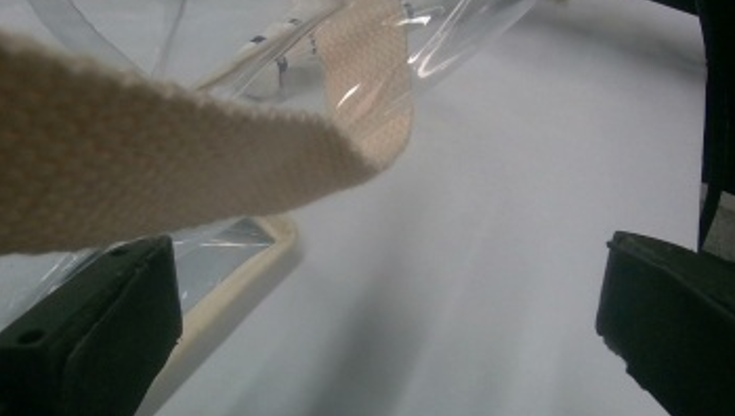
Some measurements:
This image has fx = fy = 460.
camera-to-point (595, 263) minus camera-to-point (297, 276)?
39 mm.

camera-to-point (521, 101) minus camera-to-point (591, 276)?
99 mm.

camera-to-point (59, 40) minus camera-to-point (448, 410)?
110 mm.

What's the distance from my viewpoint to point (568, 85)?
331 mm.

